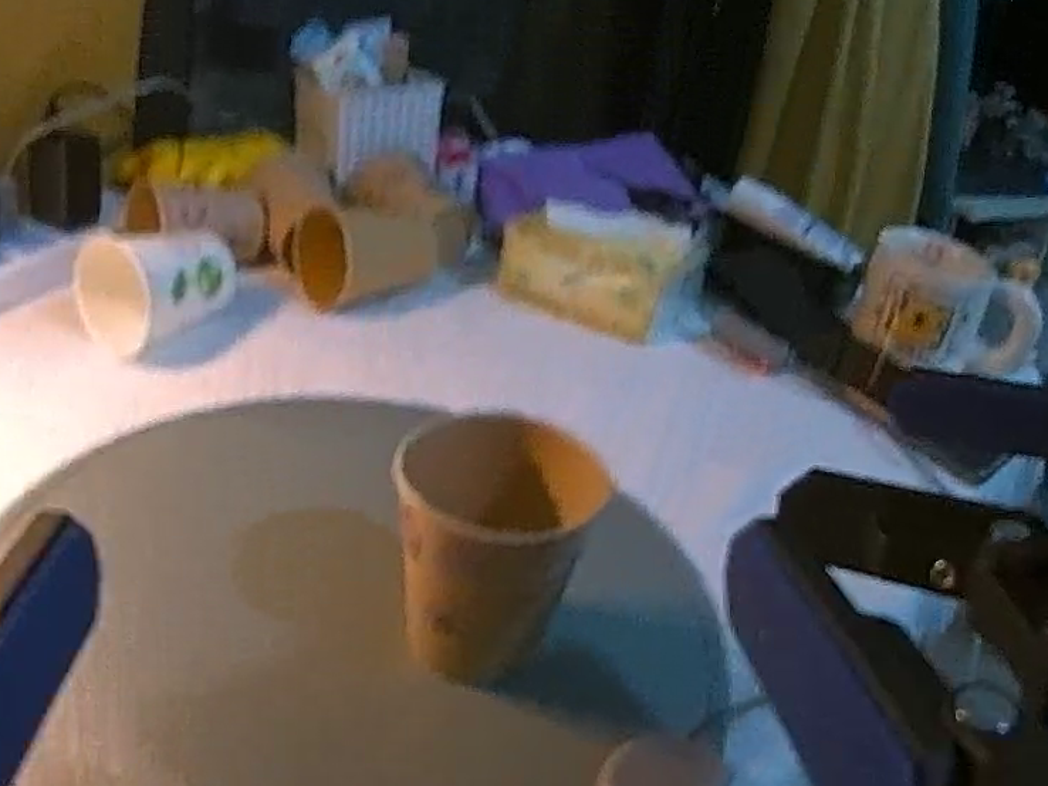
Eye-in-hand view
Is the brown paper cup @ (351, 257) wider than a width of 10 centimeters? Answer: Nope.
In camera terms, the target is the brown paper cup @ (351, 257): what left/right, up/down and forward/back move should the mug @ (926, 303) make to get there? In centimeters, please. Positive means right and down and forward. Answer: [-39.3, -2.9, 2.1]
